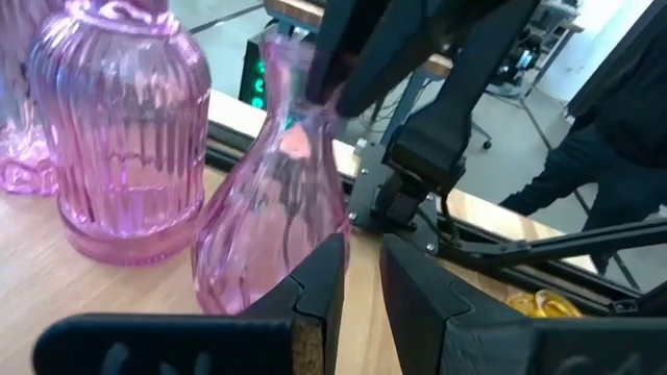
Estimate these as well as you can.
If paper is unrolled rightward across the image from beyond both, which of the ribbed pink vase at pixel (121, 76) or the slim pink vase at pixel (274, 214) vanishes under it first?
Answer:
the ribbed pink vase
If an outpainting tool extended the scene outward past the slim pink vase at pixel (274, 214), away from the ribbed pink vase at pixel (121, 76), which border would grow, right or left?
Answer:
right
